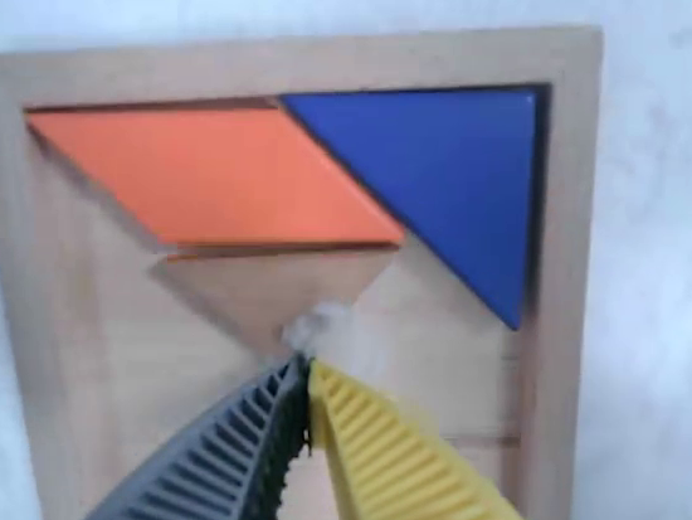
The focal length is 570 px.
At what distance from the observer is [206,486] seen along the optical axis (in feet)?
0.289

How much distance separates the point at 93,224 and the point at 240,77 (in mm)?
43

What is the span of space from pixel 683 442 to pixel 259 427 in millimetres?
99

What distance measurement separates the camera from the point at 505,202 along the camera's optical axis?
111 millimetres

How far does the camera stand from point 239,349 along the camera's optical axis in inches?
4.91

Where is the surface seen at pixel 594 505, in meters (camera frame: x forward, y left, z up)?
(0.136, -0.060, -0.059)

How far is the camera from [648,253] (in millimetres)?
122

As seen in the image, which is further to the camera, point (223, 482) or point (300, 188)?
point (300, 188)

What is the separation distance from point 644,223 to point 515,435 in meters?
0.054

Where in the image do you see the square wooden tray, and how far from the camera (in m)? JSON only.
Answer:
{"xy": [32, 287], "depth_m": 0.121}

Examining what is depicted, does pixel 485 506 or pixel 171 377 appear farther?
pixel 171 377

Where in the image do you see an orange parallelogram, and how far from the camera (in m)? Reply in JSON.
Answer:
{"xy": [206, 173], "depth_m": 0.108}

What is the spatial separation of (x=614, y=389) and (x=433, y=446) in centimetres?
5.5

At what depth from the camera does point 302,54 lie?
0.361ft

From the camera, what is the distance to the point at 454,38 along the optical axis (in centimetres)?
10.8

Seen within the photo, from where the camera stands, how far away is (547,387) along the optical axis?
0.405ft

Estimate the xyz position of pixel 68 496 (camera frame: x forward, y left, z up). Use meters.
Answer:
(0.132, 0.065, -0.056)

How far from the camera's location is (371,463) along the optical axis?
0.316ft

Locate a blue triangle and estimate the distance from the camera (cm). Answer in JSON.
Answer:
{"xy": [451, 186], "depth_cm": 11.0}
